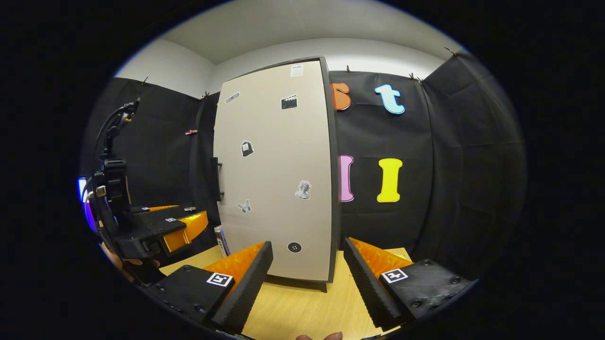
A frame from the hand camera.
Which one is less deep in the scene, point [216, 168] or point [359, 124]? point [216, 168]
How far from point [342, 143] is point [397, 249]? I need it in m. 0.702 metres
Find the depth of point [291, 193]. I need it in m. 0.309 metres
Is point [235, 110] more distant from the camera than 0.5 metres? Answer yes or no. no
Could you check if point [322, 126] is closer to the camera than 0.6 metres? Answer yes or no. yes
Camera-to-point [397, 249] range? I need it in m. 0.560 metres
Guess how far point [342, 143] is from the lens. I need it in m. 0.778 metres
